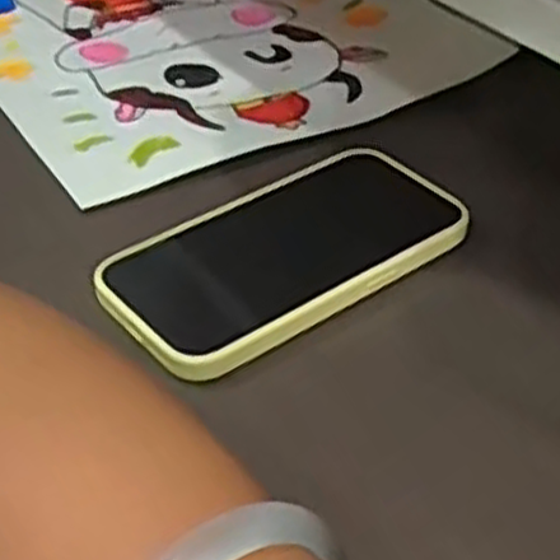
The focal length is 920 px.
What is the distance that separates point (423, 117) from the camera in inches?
18.97

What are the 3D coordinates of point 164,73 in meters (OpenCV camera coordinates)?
(-0.063, -0.113, 0.521)

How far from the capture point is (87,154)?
0.456 m

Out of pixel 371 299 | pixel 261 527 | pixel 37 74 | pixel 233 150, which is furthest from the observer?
pixel 37 74

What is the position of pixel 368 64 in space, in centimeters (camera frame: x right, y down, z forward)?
(4.9, -11.8, 51.6)

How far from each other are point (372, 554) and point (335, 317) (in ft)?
0.342

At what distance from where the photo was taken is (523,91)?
0.475 meters

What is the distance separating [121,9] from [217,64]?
104 mm

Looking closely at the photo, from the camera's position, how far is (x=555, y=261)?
1.283 ft

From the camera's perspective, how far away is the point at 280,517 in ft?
0.701

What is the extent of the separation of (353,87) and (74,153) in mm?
153

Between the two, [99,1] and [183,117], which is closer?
[183,117]

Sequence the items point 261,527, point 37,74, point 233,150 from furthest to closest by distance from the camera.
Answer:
point 37,74, point 233,150, point 261,527

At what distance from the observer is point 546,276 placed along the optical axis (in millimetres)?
384

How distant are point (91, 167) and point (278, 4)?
20.4cm

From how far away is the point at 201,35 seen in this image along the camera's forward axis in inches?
21.85

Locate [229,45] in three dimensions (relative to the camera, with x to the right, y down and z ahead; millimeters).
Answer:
(-28, -134, 543)

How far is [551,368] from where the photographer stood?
1.121 ft

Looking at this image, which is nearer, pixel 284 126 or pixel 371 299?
pixel 371 299

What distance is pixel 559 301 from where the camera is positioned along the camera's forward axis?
1.225ft

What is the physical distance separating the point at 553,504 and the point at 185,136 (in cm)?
25.5

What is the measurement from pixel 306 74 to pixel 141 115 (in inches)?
3.78

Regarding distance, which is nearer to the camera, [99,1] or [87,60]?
[87,60]
